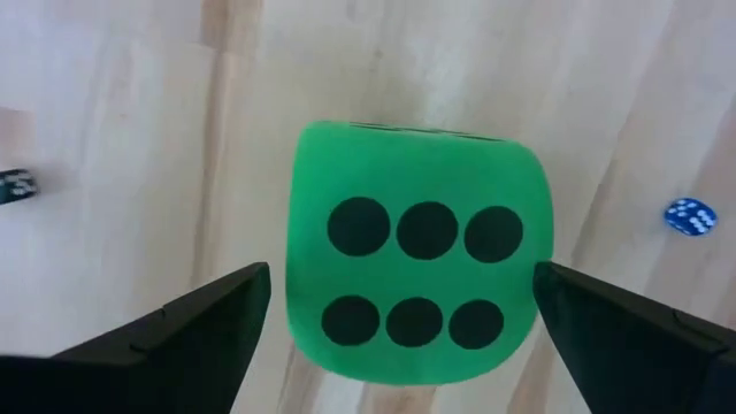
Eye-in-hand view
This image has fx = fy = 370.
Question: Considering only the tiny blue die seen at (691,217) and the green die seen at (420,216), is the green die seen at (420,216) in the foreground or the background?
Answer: The foreground.

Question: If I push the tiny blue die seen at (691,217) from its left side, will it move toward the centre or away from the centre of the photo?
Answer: Away from the centre.

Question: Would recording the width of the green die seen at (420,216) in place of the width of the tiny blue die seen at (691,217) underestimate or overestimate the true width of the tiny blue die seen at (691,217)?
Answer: Overestimate.

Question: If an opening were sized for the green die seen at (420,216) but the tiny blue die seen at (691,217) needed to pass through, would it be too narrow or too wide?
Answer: Too wide.

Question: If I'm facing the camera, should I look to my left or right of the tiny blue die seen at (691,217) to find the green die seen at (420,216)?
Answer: Right.

